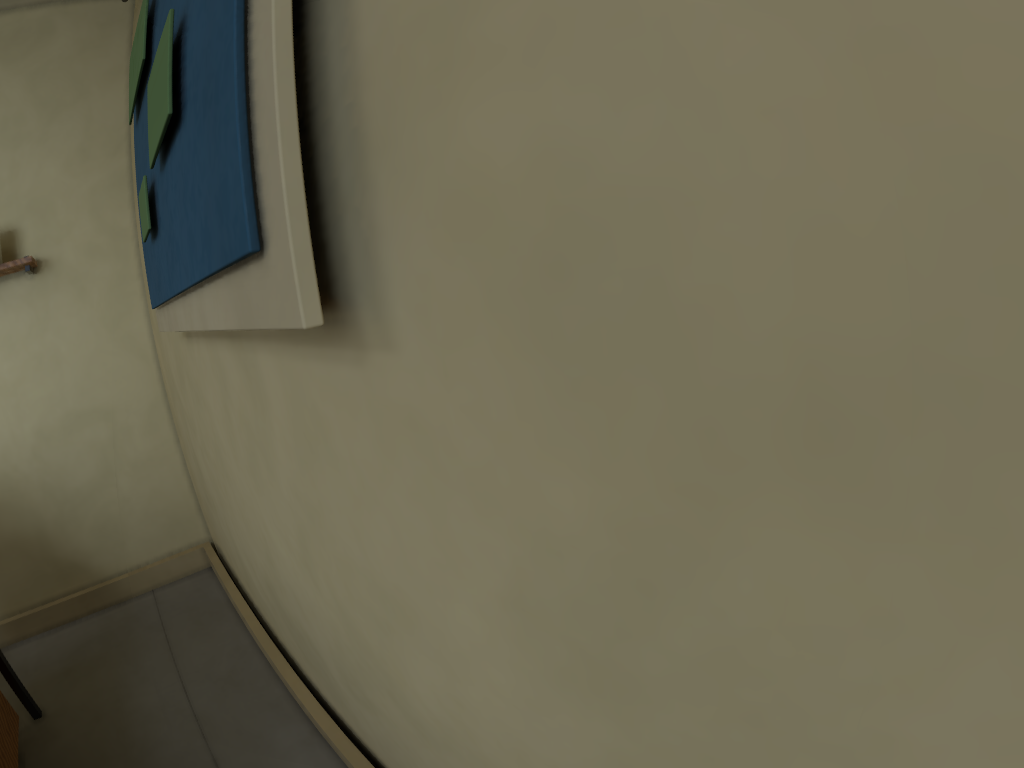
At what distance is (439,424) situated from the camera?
0.425 metres

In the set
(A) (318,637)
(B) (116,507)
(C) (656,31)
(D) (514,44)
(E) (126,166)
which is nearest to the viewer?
(C) (656,31)

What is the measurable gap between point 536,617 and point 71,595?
318.1 centimetres

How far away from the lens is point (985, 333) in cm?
14.0

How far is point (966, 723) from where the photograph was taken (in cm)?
15.5

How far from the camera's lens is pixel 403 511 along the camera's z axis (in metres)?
0.522

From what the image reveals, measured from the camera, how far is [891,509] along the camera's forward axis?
18.5 cm

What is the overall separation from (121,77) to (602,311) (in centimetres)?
333.5

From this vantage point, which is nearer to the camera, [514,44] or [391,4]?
[514,44]

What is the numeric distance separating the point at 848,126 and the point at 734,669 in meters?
0.308

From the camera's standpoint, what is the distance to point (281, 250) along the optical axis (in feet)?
1.269

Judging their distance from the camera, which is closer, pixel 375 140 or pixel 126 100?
pixel 375 140

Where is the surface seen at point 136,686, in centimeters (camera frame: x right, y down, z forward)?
(-169.1, 136.2, 156.7)

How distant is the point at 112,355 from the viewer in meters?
2.208

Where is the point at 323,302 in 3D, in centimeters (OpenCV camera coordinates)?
(-20.8, -9.0, 53.2)

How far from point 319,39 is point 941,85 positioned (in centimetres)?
52.9

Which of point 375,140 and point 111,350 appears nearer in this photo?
point 375,140

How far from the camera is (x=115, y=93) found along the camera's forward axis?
6.406 feet

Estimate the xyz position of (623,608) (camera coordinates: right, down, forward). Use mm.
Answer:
(78, 157, 326)

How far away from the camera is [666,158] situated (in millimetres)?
225

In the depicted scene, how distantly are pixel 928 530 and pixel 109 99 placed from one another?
137.05 inches

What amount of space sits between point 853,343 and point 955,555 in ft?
0.375

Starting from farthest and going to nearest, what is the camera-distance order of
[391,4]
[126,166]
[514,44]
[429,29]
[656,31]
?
[126,166], [391,4], [429,29], [514,44], [656,31]
